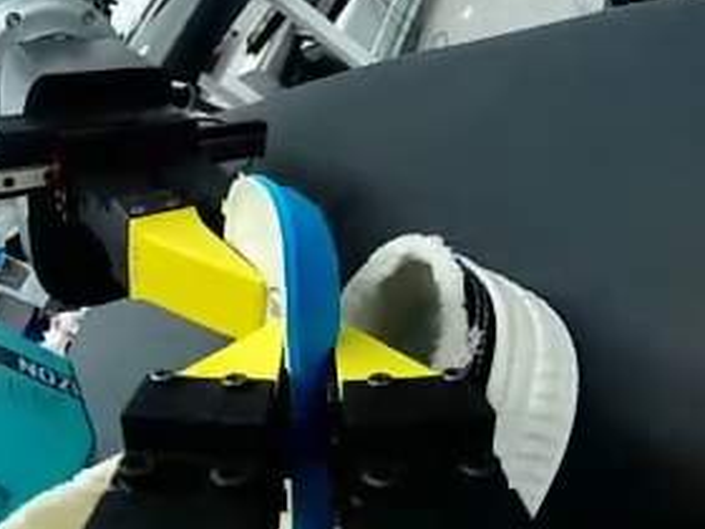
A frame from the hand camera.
Q1. Is the distance from the camera to the shoe near (x=497, y=336) greater than the distance to pixel (x=351, y=245)?
A1. No.

Q2. Along the viewing direction, how far away is the insole near (x=308, y=273) (centimeters)?
A2. Around 10.6 cm.

Q3. Pixel (x=308, y=487) closer than pixel (x=620, y=66)?
A3. Yes.

Q4. Of the two, pixel (x=182, y=233) and pixel (x=21, y=364), which one is farther back?
A4. Pixel (x=21, y=364).

Q5. How much distance separates the camera from pixel (x=394, y=46) (centimeters)?
A5. Around 170.1 cm.

Q6. Kindly provide the distance between pixel (x=182, y=233) and the shoe near (x=497, y=336). Give it in centimeters.
A6. Around 8.8 cm.

